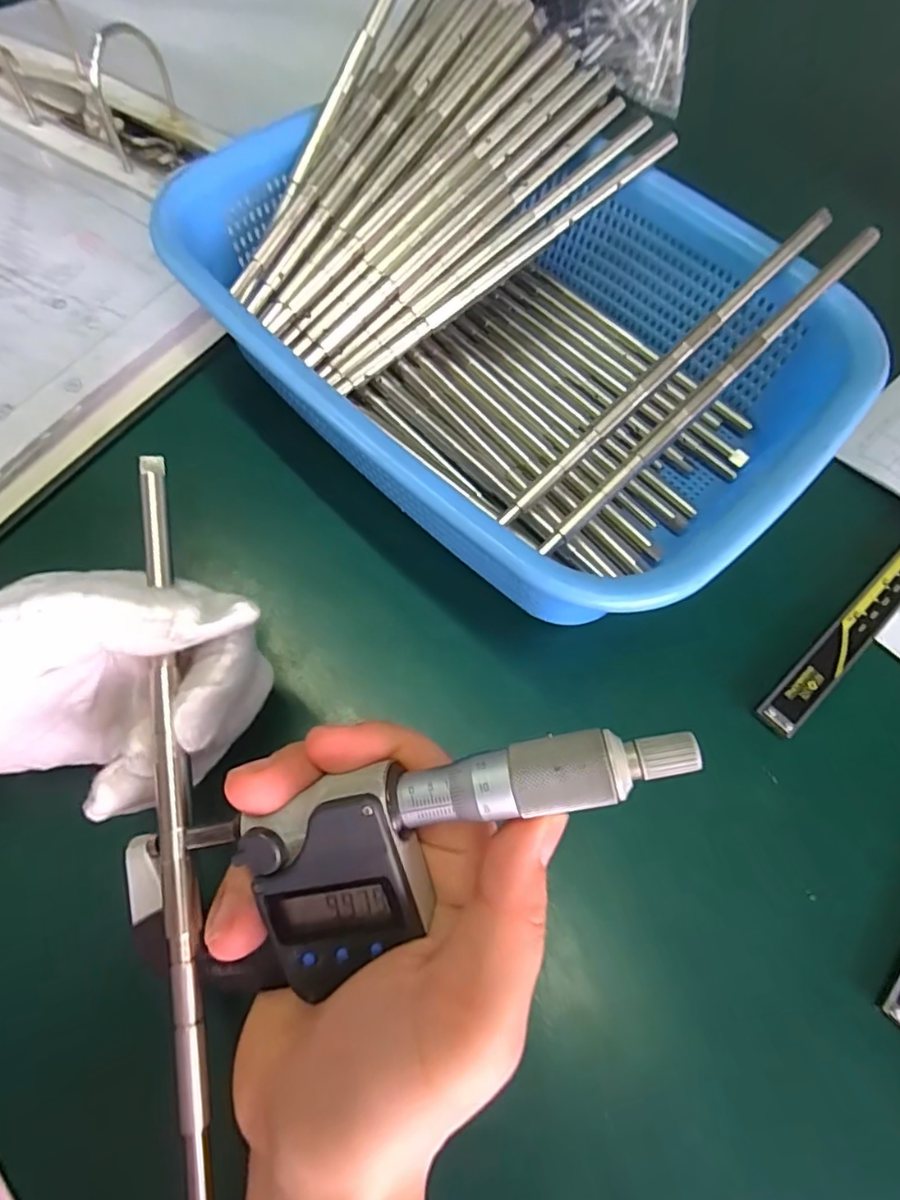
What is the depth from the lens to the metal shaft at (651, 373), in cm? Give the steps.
Edge pixels: (501, 523), (827, 212)
Actual span across the view ≈ 19.1 cm
Span in pixels = √((827 - 501)² + (523 - 212)²) = 451 px
Focal length ≈ 580 px
Depth = focal length · actual span / span in pixels = 580 · 19.1 / 451 = 24.6 cm
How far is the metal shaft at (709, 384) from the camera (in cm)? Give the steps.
Edge pixels: (540, 552), (878, 230)
Actual span across the view ≈ 19.3 cm
Span in pixels = √((878 - 540)² + (552 - 230)²) = 467 px
Depth = focal length · actual span / span in pixels = 580 · 19.3 / 467 = 24.0 cm
